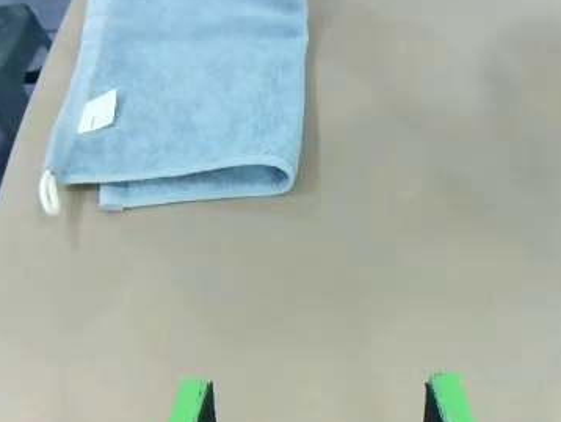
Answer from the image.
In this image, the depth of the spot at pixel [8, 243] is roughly 37.6 centimetres.
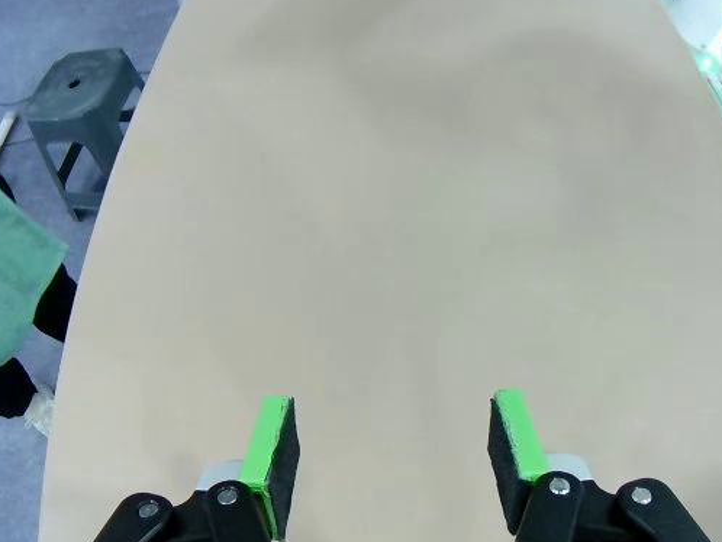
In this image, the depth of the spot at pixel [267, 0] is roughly 53.4 centimetres.
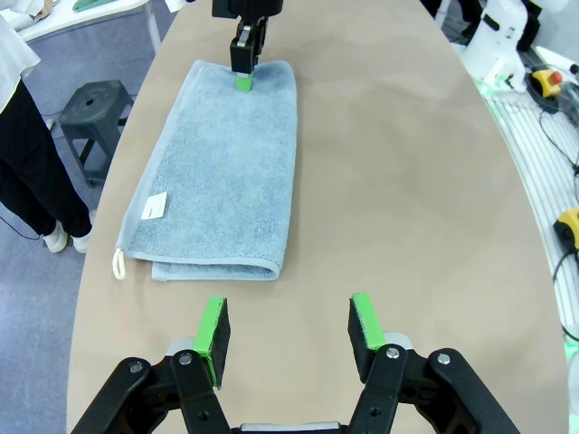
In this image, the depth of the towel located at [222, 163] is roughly 40.0 centimetres.
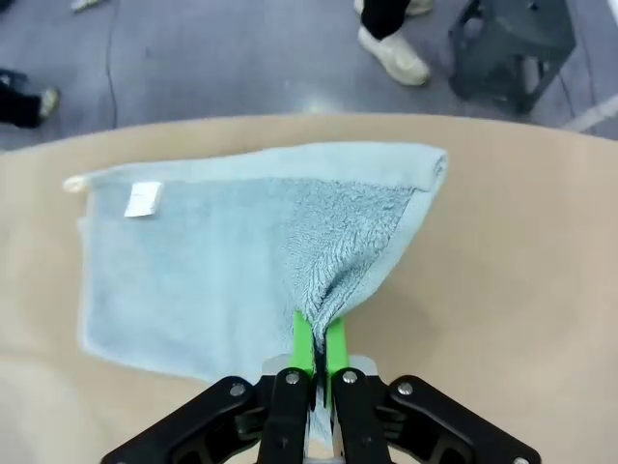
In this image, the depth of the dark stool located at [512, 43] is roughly 74.3 centimetres.
